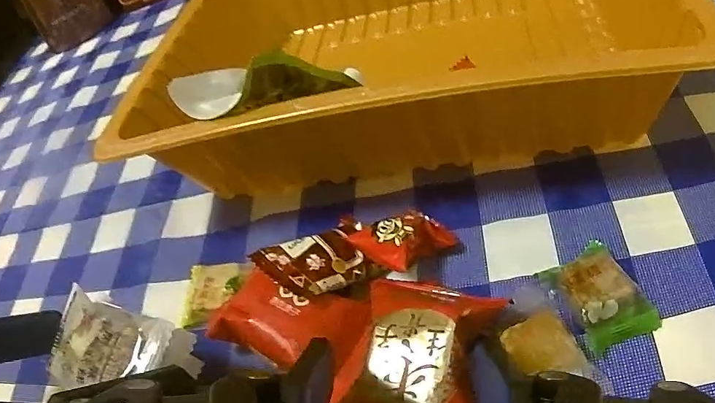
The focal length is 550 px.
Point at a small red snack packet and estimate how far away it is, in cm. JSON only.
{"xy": [393, 241], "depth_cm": 19.8}
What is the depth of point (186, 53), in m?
0.278
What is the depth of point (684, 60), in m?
0.159
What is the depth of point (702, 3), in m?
0.176
